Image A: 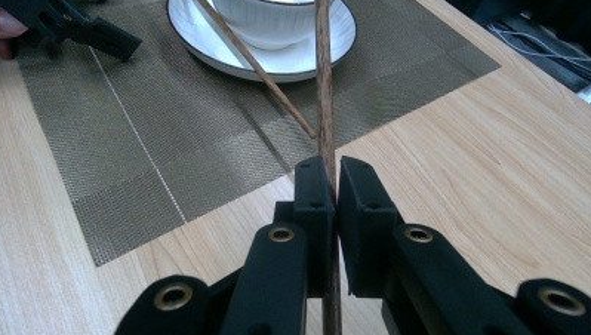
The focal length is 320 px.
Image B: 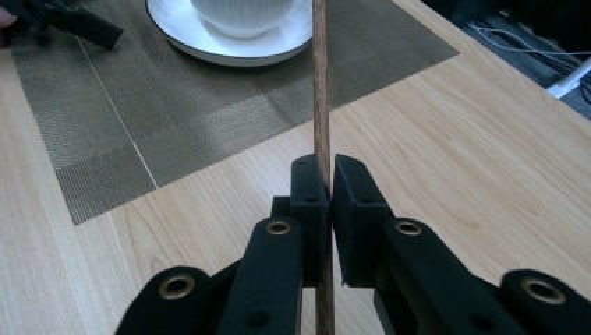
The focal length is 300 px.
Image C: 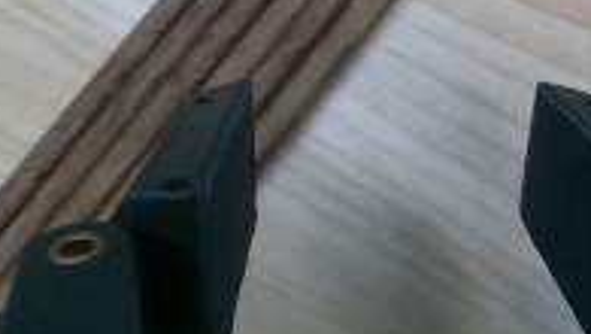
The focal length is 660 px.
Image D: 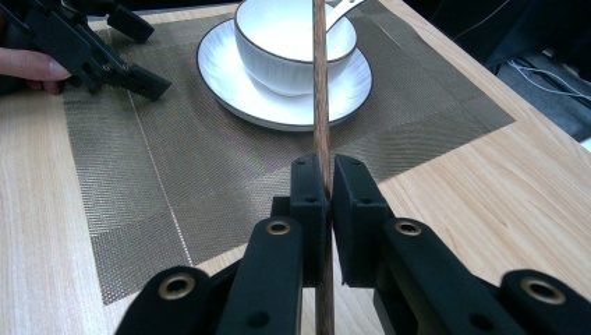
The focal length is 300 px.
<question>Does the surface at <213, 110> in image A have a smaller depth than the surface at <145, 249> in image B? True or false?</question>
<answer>false</answer>
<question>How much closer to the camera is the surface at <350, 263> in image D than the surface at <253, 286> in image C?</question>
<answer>46 millimetres</answer>
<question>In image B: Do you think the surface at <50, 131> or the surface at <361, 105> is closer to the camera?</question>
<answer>the surface at <50, 131></answer>
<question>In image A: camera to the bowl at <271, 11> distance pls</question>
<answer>around 251 millimetres</answer>
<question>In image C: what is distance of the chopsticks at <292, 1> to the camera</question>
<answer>around 144 millimetres</answer>
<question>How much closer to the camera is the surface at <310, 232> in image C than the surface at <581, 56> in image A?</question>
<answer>1431 millimetres</answer>
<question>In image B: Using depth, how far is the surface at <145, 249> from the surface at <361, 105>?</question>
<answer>around 233 millimetres</answer>
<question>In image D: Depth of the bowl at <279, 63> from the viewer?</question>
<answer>around 250 millimetres</answer>
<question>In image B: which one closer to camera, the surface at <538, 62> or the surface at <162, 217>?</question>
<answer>the surface at <162, 217></answer>
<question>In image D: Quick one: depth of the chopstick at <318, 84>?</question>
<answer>around 134 millimetres</answer>
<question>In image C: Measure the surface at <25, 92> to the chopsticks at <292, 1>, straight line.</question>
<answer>around 61 millimetres</answer>
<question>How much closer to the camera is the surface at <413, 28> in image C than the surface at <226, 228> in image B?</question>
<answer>74 millimetres</answer>
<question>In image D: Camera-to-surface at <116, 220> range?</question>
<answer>around 224 millimetres</answer>
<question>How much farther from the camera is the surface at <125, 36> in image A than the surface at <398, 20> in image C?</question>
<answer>122 millimetres</answer>
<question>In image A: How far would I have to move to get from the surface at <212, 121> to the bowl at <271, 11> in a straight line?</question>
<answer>around 98 millimetres</answer>
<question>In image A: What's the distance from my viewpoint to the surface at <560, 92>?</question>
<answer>around 376 millimetres</answer>
